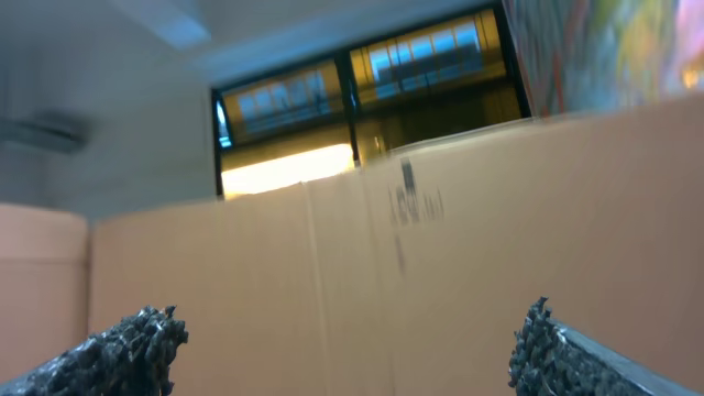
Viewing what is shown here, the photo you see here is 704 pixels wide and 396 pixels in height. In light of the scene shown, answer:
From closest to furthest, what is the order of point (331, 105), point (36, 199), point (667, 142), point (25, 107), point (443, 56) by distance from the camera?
point (667, 142) < point (443, 56) < point (331, 105) < point (25, 107) < point (36, 199)

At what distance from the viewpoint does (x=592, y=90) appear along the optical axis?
151.2 centimetres

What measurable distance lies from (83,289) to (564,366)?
1.31 meters

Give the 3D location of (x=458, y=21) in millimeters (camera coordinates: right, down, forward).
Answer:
(889, -1424, 2887)

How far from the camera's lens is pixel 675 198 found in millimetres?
600

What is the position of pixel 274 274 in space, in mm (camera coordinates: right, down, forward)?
(-170, 178, 816)

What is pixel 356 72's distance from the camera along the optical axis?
10.133ft

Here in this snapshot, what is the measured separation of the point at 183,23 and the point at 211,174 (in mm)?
1218

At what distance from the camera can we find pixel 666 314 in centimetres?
57.8

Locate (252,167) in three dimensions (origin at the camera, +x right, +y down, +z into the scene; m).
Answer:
(-0.877, -0.261, 3.248)

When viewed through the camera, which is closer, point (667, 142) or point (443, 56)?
point (667, 142)

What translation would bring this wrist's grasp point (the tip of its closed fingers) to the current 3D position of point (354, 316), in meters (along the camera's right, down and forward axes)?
(0.012, 0.214, 0.646)

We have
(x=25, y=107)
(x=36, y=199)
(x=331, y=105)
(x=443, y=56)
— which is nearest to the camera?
(x=443, y=56)

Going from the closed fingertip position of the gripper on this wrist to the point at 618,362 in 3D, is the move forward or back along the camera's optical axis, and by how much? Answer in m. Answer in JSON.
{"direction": "back", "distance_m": 0.031}

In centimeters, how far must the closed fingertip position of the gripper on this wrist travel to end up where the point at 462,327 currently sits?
65.1

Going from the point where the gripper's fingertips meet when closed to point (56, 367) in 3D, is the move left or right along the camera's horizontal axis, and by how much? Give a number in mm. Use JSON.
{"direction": "left", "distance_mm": 51}

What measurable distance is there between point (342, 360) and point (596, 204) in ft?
1.87

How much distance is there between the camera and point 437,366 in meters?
0.67

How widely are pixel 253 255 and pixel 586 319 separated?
0.68m

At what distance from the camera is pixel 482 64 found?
2.80m

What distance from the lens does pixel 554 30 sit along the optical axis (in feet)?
5.91

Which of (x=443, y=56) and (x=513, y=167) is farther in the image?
(x=443, y=56)

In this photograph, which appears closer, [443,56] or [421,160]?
[421,160]

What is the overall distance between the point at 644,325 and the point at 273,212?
73.8 centimetres

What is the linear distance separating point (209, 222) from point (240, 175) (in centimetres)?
246.4

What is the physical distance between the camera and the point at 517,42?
2.52m

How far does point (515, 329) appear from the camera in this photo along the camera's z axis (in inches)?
25.30
